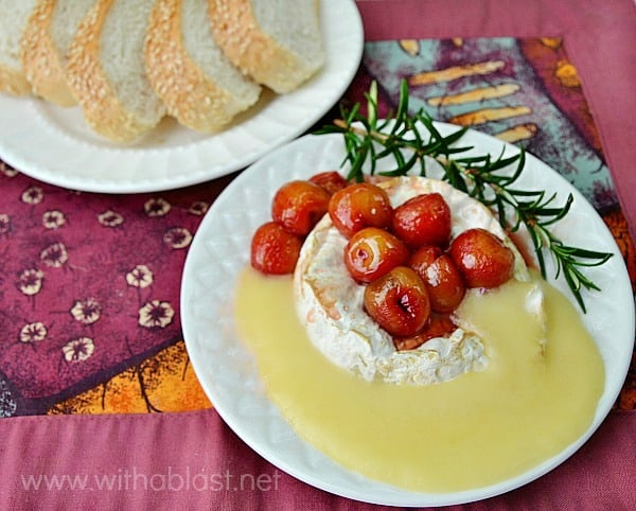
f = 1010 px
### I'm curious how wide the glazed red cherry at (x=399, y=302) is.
0.9 in

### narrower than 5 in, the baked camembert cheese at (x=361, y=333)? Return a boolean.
True

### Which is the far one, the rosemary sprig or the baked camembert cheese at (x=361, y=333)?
The rosemary sprig

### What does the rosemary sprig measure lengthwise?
5.6 in

